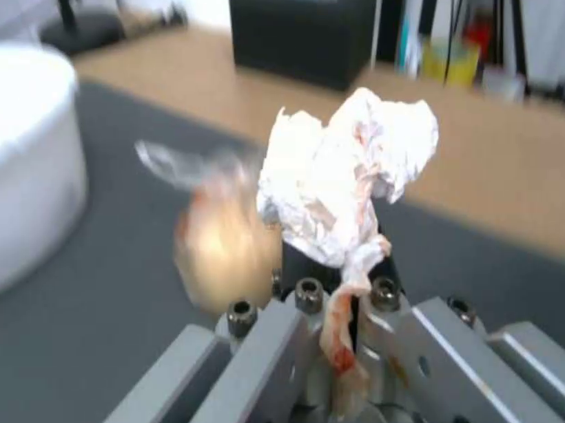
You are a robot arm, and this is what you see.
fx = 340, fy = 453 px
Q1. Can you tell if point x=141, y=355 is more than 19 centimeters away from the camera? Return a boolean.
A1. True

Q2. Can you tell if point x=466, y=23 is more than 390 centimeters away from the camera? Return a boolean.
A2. False

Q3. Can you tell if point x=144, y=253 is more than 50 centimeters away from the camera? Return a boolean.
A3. False

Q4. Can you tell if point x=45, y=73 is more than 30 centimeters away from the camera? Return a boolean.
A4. True

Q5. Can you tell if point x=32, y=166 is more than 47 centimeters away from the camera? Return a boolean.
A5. False

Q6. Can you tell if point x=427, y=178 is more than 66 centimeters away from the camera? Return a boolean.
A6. False

